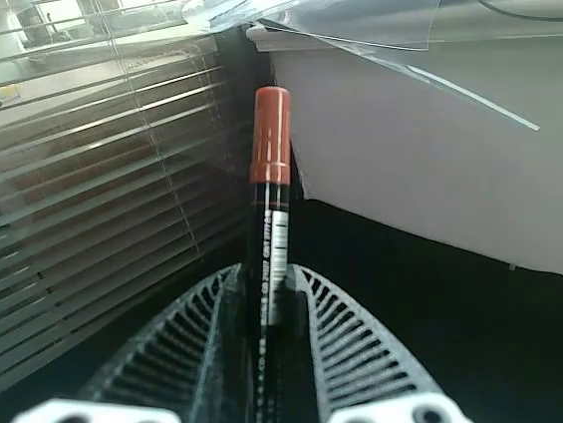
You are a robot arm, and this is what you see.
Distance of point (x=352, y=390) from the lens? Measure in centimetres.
About 8.4cm
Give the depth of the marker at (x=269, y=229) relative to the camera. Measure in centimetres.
About 13.1cm
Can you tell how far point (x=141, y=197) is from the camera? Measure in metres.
About 0.592m
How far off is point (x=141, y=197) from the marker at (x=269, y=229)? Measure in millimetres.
About 495mm
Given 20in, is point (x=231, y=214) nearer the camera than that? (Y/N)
N
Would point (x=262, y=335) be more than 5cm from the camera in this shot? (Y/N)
Y
